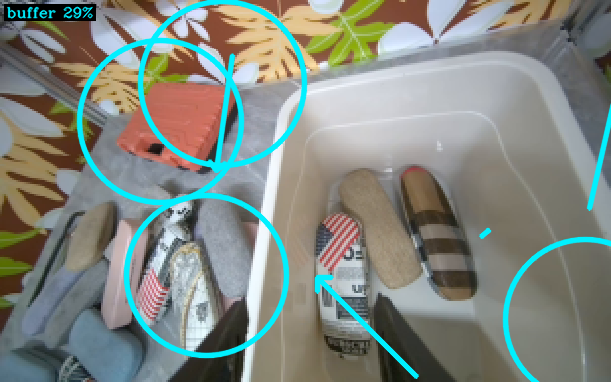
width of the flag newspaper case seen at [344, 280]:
2.4 in
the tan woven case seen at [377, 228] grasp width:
2.0 in
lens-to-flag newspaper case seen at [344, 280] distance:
10.4 in
